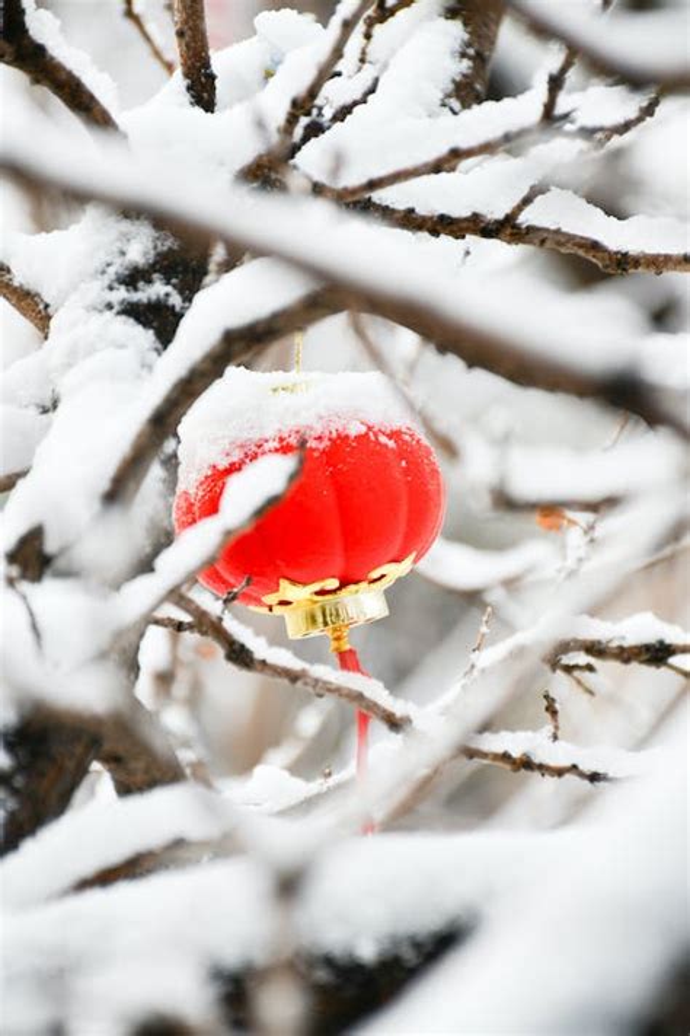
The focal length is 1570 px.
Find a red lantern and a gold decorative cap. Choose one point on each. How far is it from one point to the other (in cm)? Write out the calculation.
Red lantern: at (323, 506), depth: about 44.1 cm
Gold decorative cap: at (334, 601), depth: about 46.9 cm
Offset across the image: about 2.8 cm
Depth offset = 46.9 - 44.1 = 2.8 cm
Straight-line distance = sqrt(offset across the image^2 + depth offset^2) = sqrt(2.8^2 + 2.8^2) = 4.0 cm
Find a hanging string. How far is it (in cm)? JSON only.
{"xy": [361, 717], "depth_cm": 44.7}
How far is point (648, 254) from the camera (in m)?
0.453
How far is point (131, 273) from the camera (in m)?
0.436
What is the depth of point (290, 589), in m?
0.456
